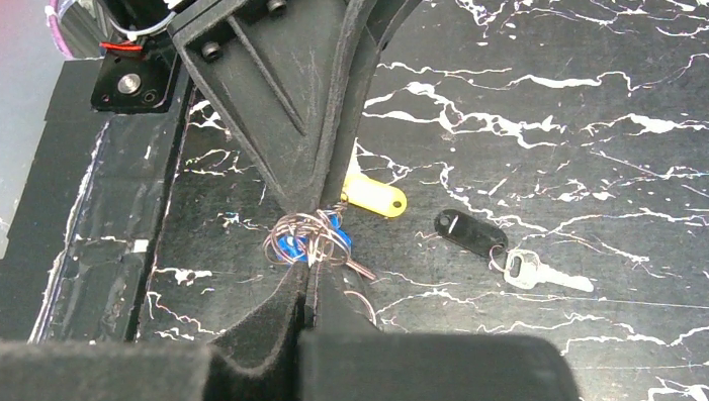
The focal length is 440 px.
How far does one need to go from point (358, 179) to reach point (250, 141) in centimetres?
14.7

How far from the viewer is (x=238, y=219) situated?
313 millimetres

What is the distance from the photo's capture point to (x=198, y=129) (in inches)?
13.61

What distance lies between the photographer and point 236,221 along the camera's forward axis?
31.2cm

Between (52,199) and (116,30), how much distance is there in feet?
0.525

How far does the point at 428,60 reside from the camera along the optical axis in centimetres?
35.3

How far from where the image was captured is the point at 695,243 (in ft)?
0.917

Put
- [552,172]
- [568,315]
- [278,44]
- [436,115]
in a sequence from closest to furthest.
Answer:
[278,44] < [568,315] < [552,172] < [436,115]

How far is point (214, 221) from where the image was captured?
1.029 feet

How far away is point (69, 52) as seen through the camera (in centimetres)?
39.5

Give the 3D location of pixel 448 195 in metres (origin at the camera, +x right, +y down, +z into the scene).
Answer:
(0.064, -0.003, 0.306)

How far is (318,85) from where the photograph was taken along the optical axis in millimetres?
165

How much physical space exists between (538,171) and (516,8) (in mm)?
147

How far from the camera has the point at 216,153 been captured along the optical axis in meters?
0.336

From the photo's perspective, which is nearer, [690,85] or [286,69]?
[286,69]

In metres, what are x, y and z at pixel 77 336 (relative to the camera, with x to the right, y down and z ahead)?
(-0.193, 0.095, 0.290)

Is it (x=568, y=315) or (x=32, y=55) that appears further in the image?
(x=32, y=55)

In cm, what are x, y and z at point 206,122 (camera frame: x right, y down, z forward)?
(-11.8, -6.2, 34.8)

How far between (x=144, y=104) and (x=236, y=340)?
0.334m

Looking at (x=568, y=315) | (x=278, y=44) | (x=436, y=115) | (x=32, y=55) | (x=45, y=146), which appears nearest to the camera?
(x=278, y=44)

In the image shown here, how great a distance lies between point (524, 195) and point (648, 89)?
0.125m

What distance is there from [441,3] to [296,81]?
0.847ft

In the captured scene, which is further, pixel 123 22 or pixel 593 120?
pixel 123 22
